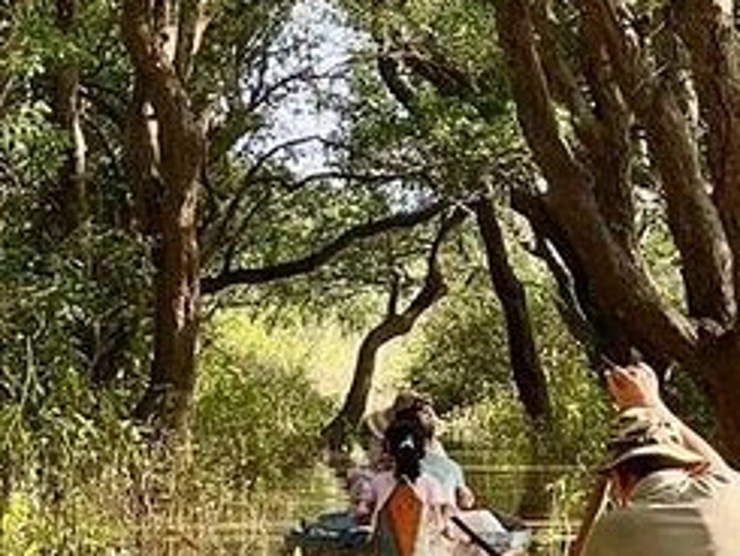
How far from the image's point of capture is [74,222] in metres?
28.7

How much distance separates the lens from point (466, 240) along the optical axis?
42.4 m

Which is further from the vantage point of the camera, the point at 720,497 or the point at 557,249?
the point at 557,249

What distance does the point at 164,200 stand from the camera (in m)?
25.0

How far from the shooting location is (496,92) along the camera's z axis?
28.2 metres

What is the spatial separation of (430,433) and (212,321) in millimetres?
20848

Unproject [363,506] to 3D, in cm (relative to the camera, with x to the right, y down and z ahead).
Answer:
(-5, 177, 2096)

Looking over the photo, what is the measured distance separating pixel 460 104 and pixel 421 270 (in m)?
18.7

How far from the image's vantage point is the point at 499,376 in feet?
162

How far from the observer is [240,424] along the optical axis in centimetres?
3166

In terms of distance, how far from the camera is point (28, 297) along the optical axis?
2580 centimetres

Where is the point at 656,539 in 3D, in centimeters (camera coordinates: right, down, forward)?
(108, 98, 1020)

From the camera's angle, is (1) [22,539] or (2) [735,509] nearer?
(2) [735,509]

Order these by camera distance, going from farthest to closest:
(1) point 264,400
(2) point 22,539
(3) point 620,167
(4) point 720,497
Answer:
(1) point 264,400 → (3) point 620,167 → (2) point 22,539 → (4) point 720,497

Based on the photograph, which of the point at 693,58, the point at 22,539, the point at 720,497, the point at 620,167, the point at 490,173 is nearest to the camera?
the point at 720,497

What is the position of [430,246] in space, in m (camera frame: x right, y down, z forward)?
(0.85, -0.45, 38.18)

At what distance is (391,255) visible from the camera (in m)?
37.5

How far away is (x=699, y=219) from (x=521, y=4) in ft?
11.8

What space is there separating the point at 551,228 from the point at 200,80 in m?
4.13

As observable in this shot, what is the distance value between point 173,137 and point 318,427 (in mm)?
16406

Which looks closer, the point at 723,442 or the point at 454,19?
the point at 723,442

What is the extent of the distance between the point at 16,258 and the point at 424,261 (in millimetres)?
18959

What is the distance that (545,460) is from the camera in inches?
1316
